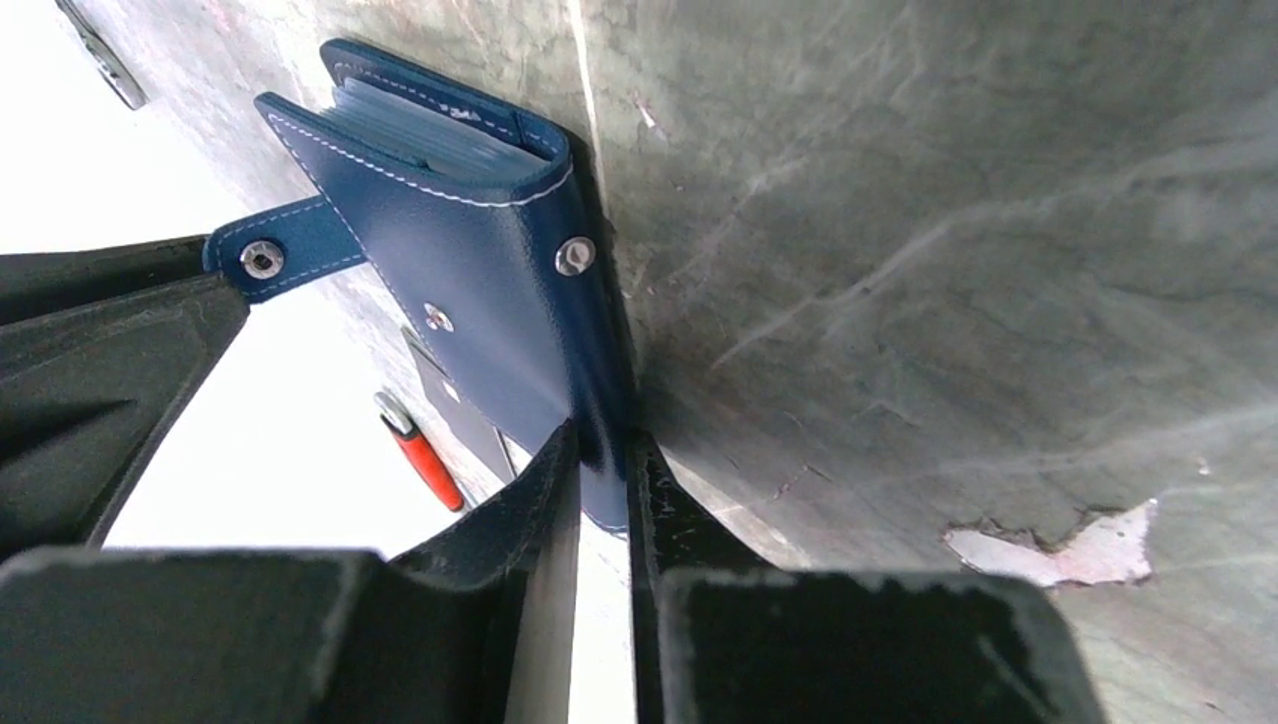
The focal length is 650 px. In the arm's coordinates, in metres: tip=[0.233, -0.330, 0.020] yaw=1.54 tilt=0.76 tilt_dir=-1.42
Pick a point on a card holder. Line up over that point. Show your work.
Card holder: pixel (463, 237)
Spot straight below the gripper: (636, 418)
Offset right in the image ~ -0.024 m
Offset up in the image ~ 0.055 m
Image right, in the arm's axes = (cos(yaw), sin(yaw)) = (cos(1.54), sin(1.54)) = (0.031, 1.000)
Image up, in the arm's axes = (-sin(yaw), cos(yaw)) = (-1.000, 0.031)
Move = offset right * image right + offset up * image up = -0.024 * (0.031, 1.000) + 0.055 * (-1.000, 0.031) = (-0.056, -0.022) m
New position = tip + move = (0.233, -0.330) + (-0.056, -0.022) = (0.177, -0.352) m
Distance to move = sqrt((-0.056)**2 + (-0.022)**2) = 0.060 m
Already lined up (within 0.02 m)? 0.060 >= 0.02, so no
